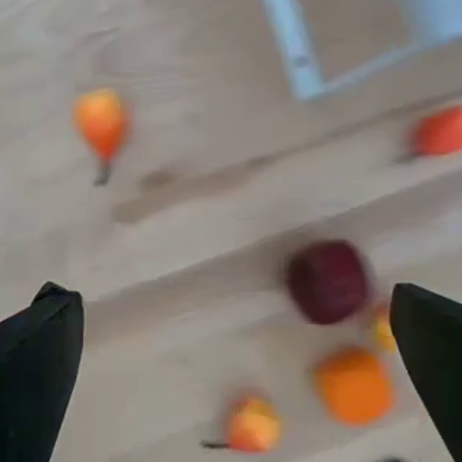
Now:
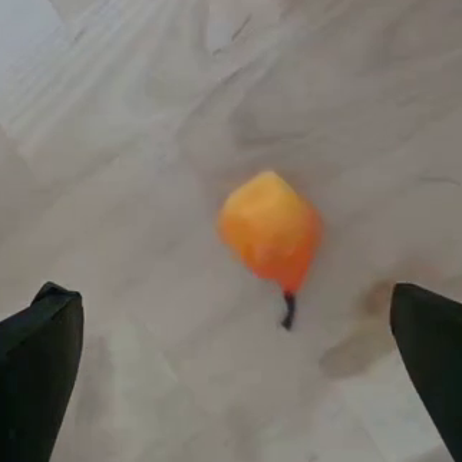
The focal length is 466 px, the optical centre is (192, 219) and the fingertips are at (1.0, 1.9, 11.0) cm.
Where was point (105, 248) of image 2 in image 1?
[0, 112]
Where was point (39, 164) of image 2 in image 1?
out of view
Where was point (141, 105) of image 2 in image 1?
[45, 32]
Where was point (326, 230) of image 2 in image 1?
[133, 133]
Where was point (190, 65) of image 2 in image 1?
[79, 18]
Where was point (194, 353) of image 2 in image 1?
[39, 190]
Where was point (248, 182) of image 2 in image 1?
[94, 92]
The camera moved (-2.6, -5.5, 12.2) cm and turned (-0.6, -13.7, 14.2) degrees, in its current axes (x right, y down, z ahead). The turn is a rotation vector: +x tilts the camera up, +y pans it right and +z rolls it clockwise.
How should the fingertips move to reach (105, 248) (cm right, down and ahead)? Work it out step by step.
In image 1: (0, 112)
Lens distortion: small
Without the rotation = (0, 112) rotated by (0.6, 13.7, -14.2) degrees = (100, 148)
Parallax in y = 148 − 248 = -100 px
Pixels from centre = 148 − 219 = -71 px
Depth = (focal length × move down − pixels from centre × move ahead) ÷ parallax = (466 × (-5.5) − (-71) × 12.2) ÷ (-100) = (-2563 − (-866.2)) ÷ (-100) = -1696.8 ÷ (-100) = 17.0 cm
Right of the camera = (x − centre x) × depth ÷ focal length = (105 − 192) × 17.0 ÷ 466 = -3.2 cm
Down from the camera = (y − centre y) × depth ÷ focal length = (248 − 219) × 17.0 ÷ 466 = 1.1 cm
From the fingertips = (right, down, depth) − fingertips = (-3.2, 1.1, 17.0) − (1.0, 1.9, 11.0) = (-4.2, -0.8, 6.0) cm
Would closing now pinch that exact spot? no
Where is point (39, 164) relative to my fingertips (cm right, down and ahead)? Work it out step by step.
In image 1: out of view, so can't triangulate
Estimated depth ≈ 16.9 cm
Right of the camera = (x − centre x) × depth ÷ focal length = (39 − 192) × 16.9 ÷ 466 = -5.5 cm
Down from the camera = (y − centre y) × depth ÷ focal length = (164 − 219) × 16.9 ÷ 466 = -2.0 cm
From the fingertips = (right, down, depth) − fingertips = (-5.5, -2.0, 16.9) − (1.0, 1.9, 11.0) = (-6.5, -3.9, 5.9) cm
Would closing now pinch that exact spot? no
